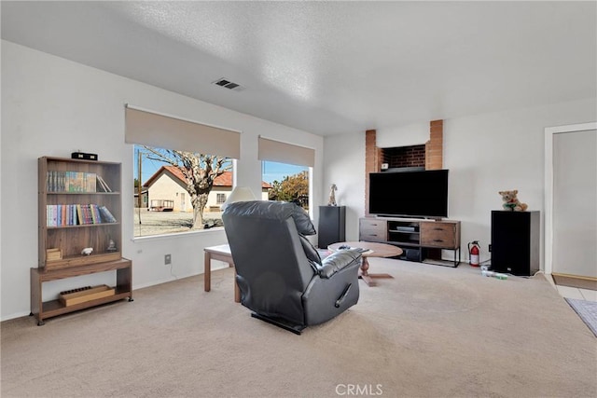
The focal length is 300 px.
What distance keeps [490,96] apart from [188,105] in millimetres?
4038

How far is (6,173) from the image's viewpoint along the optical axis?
8.79ft

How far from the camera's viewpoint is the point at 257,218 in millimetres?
2332

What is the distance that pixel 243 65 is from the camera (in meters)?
3.09

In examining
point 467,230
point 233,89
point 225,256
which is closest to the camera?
point 225,256

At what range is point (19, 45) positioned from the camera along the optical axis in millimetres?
2723

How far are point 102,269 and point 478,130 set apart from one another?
555 cm

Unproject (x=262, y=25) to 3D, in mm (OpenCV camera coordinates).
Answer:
(-277, -1337, 2348)

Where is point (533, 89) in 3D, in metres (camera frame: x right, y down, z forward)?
(2.91, -1.37, 3.78)

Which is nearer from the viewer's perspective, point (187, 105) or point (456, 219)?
point (187, 105)

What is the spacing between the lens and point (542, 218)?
4.47 metres

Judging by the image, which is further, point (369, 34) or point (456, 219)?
point (456, 219)

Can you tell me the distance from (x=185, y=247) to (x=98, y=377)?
7.64ft

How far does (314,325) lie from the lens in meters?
2.52

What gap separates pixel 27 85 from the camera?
110 inches

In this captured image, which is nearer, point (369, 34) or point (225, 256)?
point (369, 34)

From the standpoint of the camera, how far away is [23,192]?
2.77 meters

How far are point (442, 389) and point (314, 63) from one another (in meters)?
2.82

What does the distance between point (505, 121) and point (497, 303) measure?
3035mm

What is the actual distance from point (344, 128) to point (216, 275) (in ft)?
11.9

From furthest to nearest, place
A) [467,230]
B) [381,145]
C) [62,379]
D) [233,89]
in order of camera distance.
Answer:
[381,145]
[467,230]
[233,89]
[62,379]

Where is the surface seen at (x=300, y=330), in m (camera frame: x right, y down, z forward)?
(0.02, 1.04, 2.42)

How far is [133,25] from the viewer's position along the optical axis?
239 centimetres
